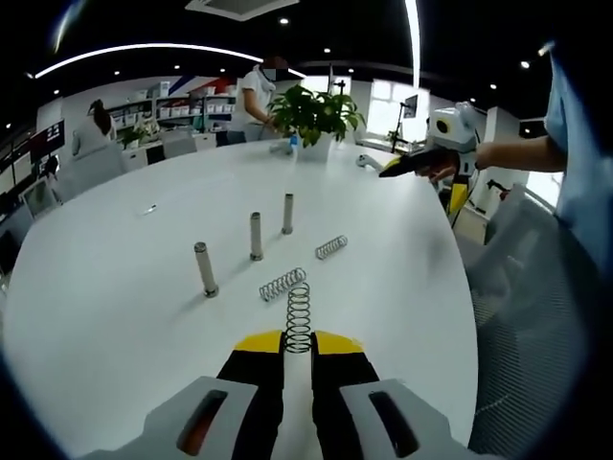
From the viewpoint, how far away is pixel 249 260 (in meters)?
0.239

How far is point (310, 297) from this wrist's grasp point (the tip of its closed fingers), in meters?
0.083

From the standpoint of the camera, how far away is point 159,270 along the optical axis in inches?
7.97

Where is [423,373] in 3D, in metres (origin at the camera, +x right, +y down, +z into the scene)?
(0.107, 0.118, 0.123)

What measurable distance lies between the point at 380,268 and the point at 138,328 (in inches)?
11.27

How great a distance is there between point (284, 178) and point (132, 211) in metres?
0.403

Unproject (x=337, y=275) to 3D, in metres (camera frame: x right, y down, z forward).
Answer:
(0.041, 0.043, 0.229)

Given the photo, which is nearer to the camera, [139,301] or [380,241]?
[139,301]

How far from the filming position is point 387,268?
24.4cm

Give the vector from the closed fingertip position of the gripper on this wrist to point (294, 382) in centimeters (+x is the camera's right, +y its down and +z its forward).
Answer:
(-0.9, 4.9, 0.7)

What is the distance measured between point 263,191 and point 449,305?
415mm

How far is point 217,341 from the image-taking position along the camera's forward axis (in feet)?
0.473

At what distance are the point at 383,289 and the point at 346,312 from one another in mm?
59

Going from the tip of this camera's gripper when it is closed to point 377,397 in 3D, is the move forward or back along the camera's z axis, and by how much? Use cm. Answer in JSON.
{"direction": "back", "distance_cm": 6.8}

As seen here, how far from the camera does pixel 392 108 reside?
166.28 inches

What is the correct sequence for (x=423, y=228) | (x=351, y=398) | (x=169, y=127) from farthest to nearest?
(x=169, y=127) > (x=423, y=228) > (x=351, y=398)

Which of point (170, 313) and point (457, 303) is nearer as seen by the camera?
point (170, 313)

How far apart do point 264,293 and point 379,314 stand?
11.7 centimetres

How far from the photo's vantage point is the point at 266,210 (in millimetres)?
358

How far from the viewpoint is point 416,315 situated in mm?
180

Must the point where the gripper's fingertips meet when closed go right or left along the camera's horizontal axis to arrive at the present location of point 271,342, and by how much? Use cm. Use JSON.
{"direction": "left", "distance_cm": 1.8}

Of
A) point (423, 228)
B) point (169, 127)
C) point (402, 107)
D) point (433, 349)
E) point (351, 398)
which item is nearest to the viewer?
point (351, 398)

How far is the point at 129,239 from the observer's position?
0.807ft

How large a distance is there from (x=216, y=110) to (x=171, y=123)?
1341mm

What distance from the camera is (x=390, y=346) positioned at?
0.151 meters

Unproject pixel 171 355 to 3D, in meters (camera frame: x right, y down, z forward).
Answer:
(-0.109, 0.098, 0.123)

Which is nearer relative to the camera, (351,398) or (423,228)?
(351,398)
